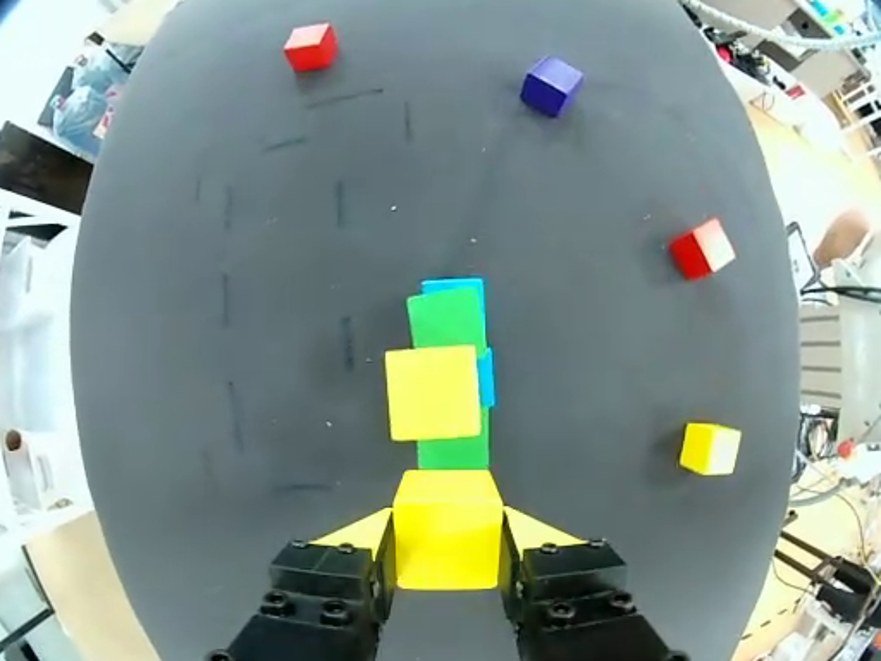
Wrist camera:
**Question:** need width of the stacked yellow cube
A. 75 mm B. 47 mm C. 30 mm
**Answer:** C. 30 mm

